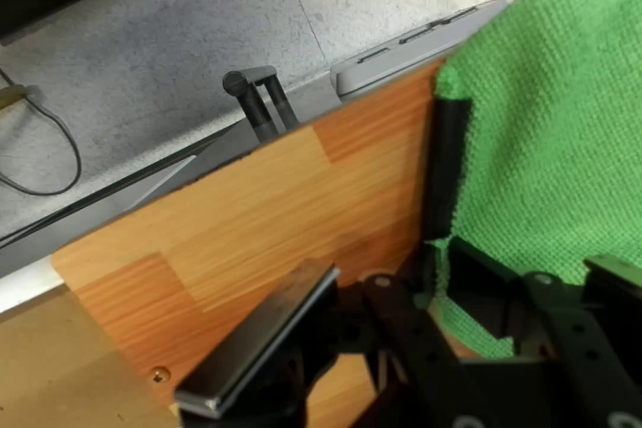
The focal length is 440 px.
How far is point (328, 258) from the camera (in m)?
0.180
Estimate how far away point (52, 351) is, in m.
0.280
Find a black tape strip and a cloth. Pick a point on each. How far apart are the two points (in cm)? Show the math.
Black tape strip: pixel (447, 166), depth: about 15.5 cm
Cloth: pixel (613, 148), depth: about 15.5 cm
Offset across the image: about 5.9 cm
Depth offset = 15.5 - 15.5 = 0.0 cm
Distance = sqrt(offset across the image^2 + depth offset^2) = sqrt(5.9^2 + 0.0^2) = 5.9 cm
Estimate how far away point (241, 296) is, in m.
0.183
